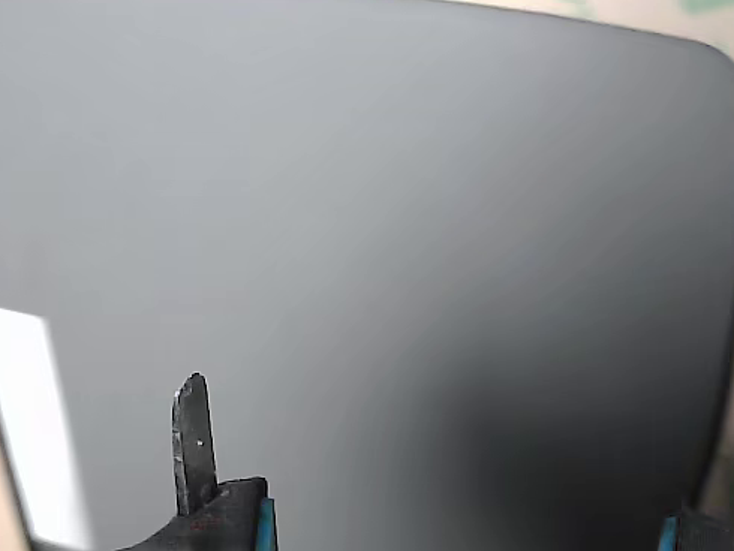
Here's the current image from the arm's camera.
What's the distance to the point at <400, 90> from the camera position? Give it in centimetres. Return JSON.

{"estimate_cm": 14.9}

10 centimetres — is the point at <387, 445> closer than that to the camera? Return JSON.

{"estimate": false}

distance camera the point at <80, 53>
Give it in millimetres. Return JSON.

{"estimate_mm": 157}

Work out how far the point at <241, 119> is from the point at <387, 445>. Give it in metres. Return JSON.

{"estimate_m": 0.064}

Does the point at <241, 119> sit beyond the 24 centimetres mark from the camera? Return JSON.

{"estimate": false}

